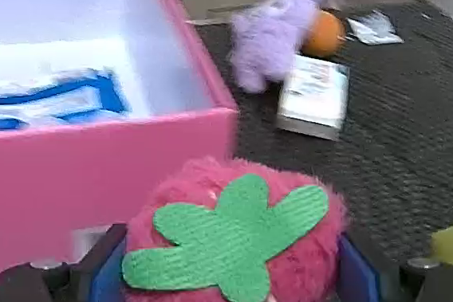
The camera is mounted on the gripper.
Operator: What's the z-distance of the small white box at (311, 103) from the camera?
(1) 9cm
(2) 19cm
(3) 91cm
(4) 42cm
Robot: (4)
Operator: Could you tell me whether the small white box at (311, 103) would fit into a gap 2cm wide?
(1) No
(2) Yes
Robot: (1)
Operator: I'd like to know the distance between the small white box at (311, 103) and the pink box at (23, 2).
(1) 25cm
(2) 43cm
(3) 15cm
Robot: (1)
